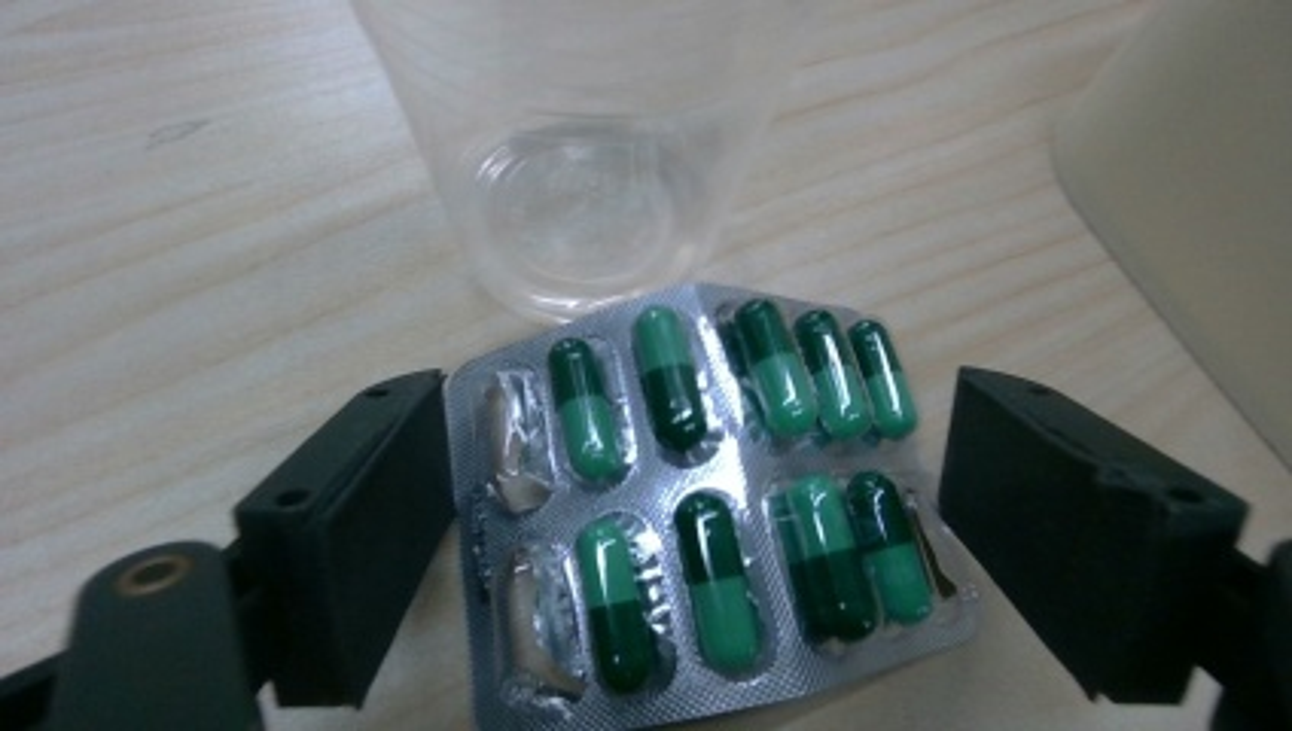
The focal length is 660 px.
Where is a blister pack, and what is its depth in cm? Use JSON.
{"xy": [714, 558], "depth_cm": 8.8}
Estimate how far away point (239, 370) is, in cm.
10.9
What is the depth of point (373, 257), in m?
0.12
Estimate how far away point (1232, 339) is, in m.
0.12
